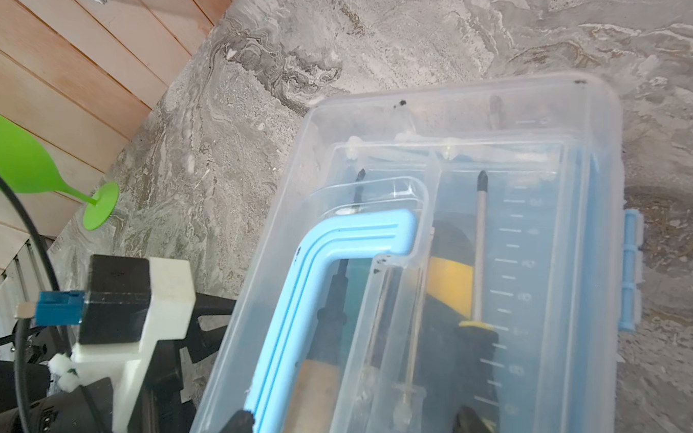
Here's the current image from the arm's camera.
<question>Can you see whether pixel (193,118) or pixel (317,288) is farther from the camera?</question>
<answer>pixel (193,118)</answer>
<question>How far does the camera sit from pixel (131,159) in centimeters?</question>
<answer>53.4 cm</answer>
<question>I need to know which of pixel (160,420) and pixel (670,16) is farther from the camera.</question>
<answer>pixel (670,16)</answer>
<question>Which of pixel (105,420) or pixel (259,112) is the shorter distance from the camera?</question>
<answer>pixel (105,420)</answer>
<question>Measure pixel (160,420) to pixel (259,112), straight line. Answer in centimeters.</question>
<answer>32.6 cm</answer>
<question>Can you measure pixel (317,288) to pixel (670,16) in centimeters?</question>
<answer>31.1 cm</answer>
